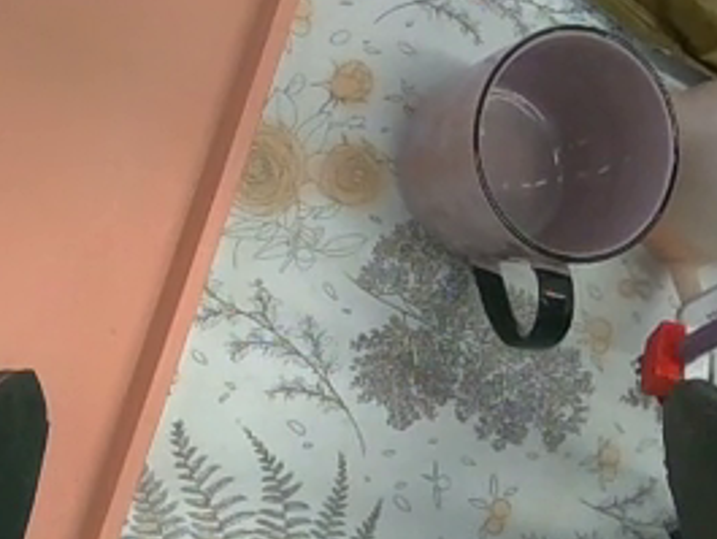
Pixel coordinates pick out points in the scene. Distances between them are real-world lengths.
From the point at [528, 44] to the point at [152, 529] it is 0.24 m.
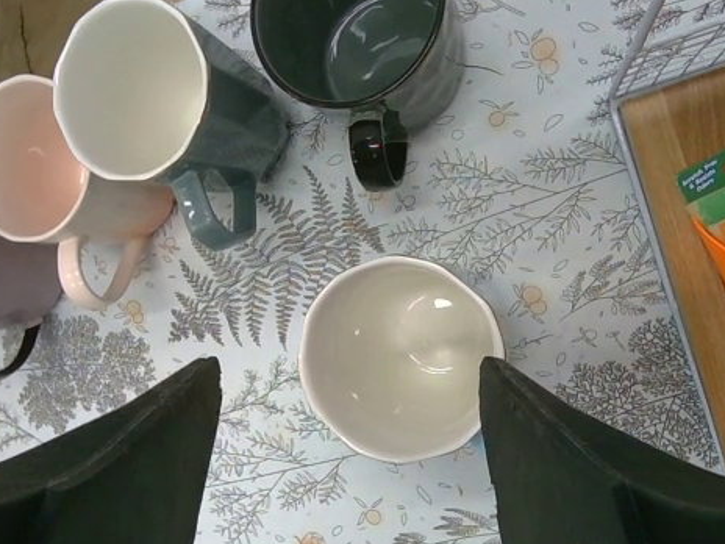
From the point at [313, 78] to the point at [496, 139] it is 0.10 m.
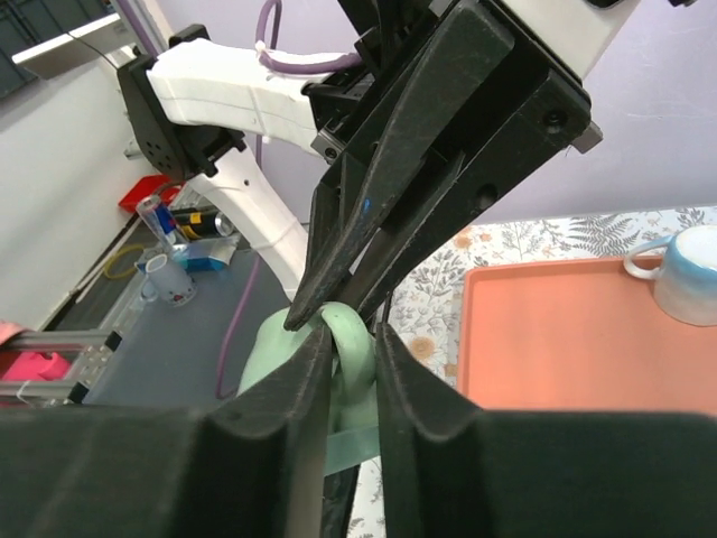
From the point at [376, 175] to the point at [532, 72] it is 0.06 m.
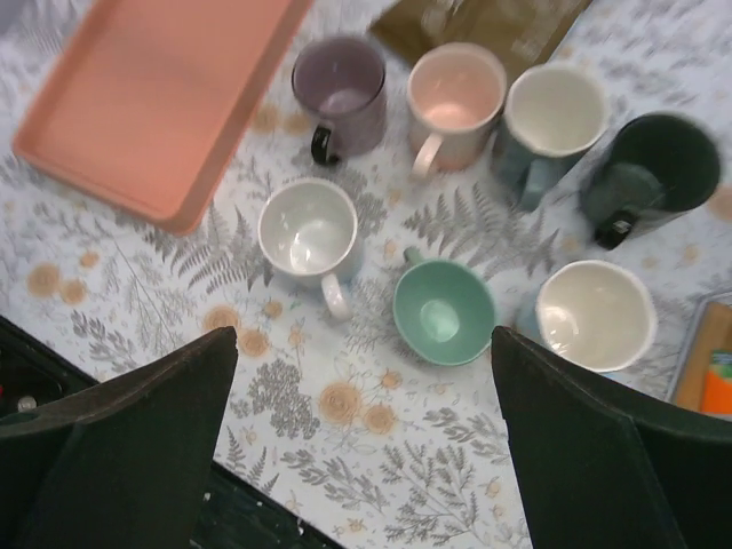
From the point at [490, 248] to the point at [138, 492] it is 0.41 m.
